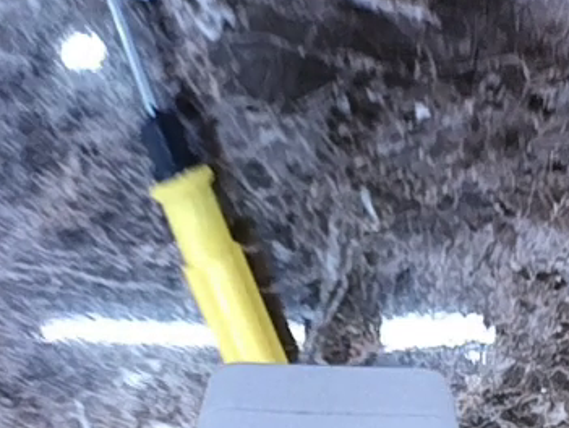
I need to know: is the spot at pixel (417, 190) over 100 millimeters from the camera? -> yep
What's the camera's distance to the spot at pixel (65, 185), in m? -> 0.177 meters
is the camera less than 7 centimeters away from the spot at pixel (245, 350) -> nope
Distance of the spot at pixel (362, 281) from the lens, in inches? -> 6.7 inches
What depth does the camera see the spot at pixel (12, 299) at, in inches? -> 7.6 inches
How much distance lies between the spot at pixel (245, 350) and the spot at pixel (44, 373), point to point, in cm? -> 9.4 centimeters
